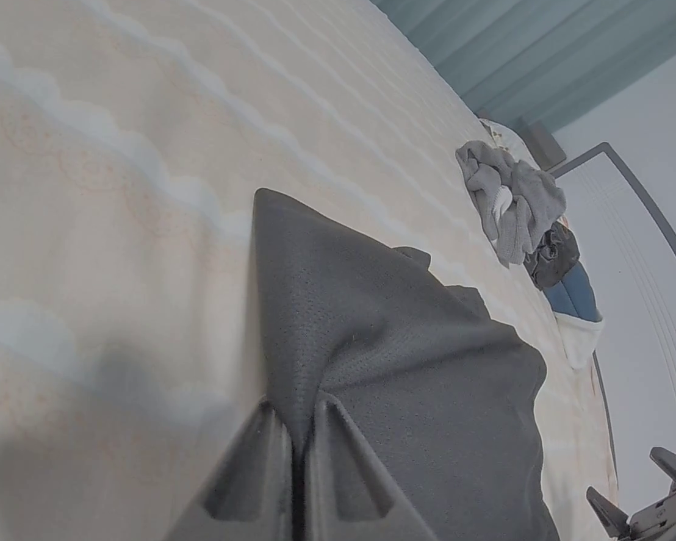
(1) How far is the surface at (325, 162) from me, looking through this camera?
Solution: From the viewpoint of this photo, the surface at (325, 162) is 0.199 m away.
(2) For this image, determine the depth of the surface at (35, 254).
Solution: The camera depth at the surface at (35, 254) is 0.068 m.
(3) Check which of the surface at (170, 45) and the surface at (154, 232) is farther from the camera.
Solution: In this photo, of the surface at (170, 45) and the surface at (154, 232), the more distant one is the surface at (170, 45).
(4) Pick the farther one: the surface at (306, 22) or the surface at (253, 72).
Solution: Comparing the surface at (306, 22) with the surface at (253, 72), the object at greater depth is the surface at (306, 22).
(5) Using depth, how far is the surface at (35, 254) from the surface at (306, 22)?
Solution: The surface at (35, 254) and the surface at (306, 22) sit about 0.367 m from each other.
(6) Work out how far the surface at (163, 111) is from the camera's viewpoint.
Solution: Along the camera's viewing axis, the surface at (163, 111) is 0.121 m out.
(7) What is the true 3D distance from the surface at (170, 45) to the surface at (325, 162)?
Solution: distance from the surface at (170, 45) to the surface at (325, 162) is roughly 0.120 m
